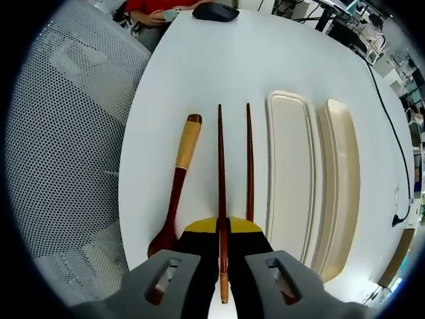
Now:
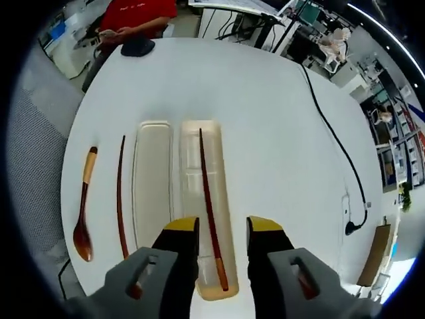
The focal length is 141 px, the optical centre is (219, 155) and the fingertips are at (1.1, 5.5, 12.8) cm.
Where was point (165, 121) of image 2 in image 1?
[298, 95]
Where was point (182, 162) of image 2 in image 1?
[324, 142]
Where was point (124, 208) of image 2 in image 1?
[257, 194]
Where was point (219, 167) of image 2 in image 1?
[348, 151]
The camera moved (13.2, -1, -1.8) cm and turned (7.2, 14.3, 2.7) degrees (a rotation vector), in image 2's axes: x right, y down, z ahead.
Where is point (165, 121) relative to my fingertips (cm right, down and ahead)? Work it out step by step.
Match in image 1: (298, 95)
Lens distortion: too large to triangulate
Estimated depth: about 19.2 cm
Right of the camera: about -7.8 cm
Down from the camera: about -5.1 cm
Offset = (right, down, depth) - fingertips = (-7.8, -5.1, 19.2) - (1.1, 5.5, 12.8) = (-8.9, -10.6, 6.4) cm
Is that point where the fingertips would close? no
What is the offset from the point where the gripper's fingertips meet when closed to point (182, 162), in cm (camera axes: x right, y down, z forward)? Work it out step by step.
Match in image 1: (324, 142)
Lens distortion: too large to triangulate
Estimated depth: about 17.8 cm
Right of the camera = (x - centre x) * depth / focal length = (182 - 219) * 17.8 / 141 = -4.7 cm
Down from the camera = (y - centre y) * depth / focal length = (162 - 155) * 17.8 / 141 = 0.9 cm
Offset = (right, down, depth) - fingertips = (-4.7, 0.9, 17.8) - (1.1, 5.5, 12.8) = (-5.8, -4.6, 5.0) cm
Is that point where the fingertips would close? no
